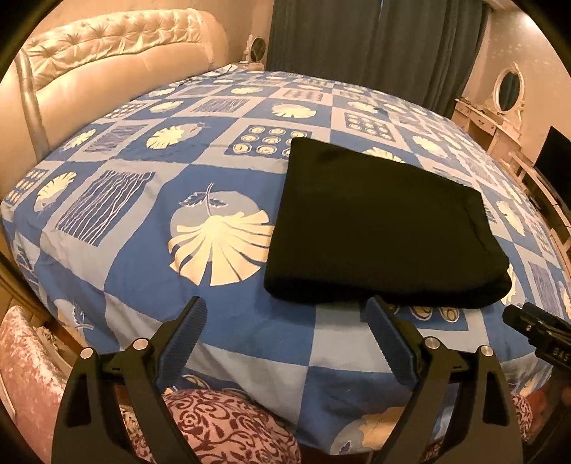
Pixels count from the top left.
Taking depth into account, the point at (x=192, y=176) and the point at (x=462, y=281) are 37.3 centimetres apart.
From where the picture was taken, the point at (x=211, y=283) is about 19.3 centimetres away.
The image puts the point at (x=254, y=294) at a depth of 19.2 centimetres.
